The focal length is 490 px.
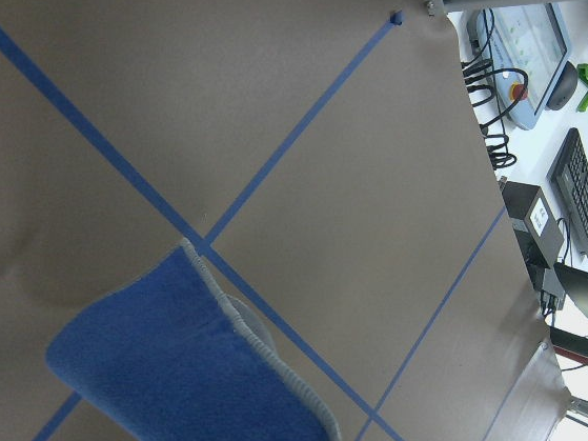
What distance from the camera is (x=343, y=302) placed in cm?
58.2

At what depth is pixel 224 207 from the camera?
0.444m

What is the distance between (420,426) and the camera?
2.538 feet

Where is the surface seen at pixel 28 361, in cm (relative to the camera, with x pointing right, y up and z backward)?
(-19.5, -10.4, -36.1)

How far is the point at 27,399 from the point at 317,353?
1.006 ft

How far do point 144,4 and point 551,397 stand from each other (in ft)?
4.100

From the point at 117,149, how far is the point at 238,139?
0.357 ft

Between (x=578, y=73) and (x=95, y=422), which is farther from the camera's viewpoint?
(x=578, y=73)

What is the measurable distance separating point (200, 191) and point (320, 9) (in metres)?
0.208

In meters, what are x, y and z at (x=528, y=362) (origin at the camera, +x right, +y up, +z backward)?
(0.498, -0.302, -1.027)

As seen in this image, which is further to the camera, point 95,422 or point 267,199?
point 267,199

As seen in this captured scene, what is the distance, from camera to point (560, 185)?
1.155 meters

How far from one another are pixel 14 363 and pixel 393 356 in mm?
479

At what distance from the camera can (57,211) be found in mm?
352

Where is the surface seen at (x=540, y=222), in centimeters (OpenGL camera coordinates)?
(50.6, -0.4, -99.8)

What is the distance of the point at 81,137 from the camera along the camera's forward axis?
0.352m

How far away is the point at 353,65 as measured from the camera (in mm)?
511

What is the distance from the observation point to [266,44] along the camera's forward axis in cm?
43.7

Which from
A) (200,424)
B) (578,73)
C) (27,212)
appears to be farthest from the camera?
(578,73)

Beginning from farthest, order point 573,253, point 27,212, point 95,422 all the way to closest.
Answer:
1. point 573,253
2. point 95,422
3. point 27,212

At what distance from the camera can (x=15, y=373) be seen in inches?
14.03

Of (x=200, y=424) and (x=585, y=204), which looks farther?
(x=585, y=204)

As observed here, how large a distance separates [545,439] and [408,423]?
27.63 inches
